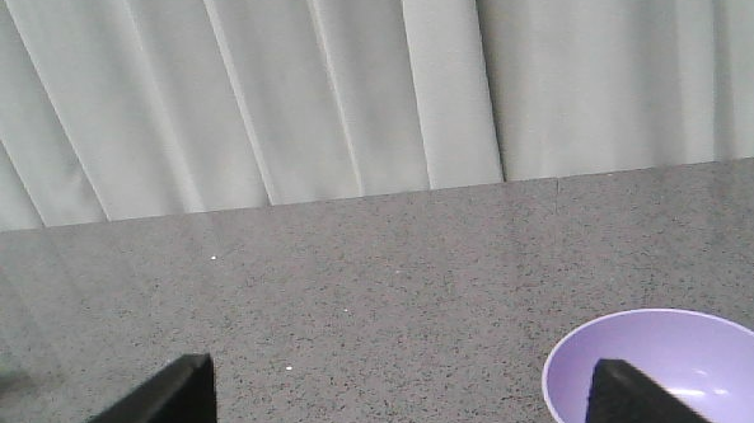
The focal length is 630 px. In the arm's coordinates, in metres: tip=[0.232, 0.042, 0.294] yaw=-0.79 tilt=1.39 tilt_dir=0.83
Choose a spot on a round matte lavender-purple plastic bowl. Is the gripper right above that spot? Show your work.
Round matte lavender-purple plastic bowl: at (721, 367)
Spot straight below the gripper: below the picture
Gap right in the picture ≈ 0.150 m
Gap up in the picture ≈ 0.208 m
Picture right, in the arm's axes = (cos(yaw), sin(yaw)) = (cos(-0.79), sin(-0.79)) = (0.704, -0.710)
Picture up, in the arm's axes = (-sin(yaw), cos(yaw)) = (0.710, 0.704)
Move = gap right · picture right + gap up · picture up = 0.150 · (0.704, -0.710) + 0.208 · (0.710, 0.704) = (0.253, 0.040) m
Goal = tip + move = (0.232, 0.042) + (0.253, 0.040) = (0.485, 0.082) m
Distance to move = √(0.253² + 0.040²) = 0.256 m
Lined up (within 0.02 m)? 0.256 ≥ 0.02, so no
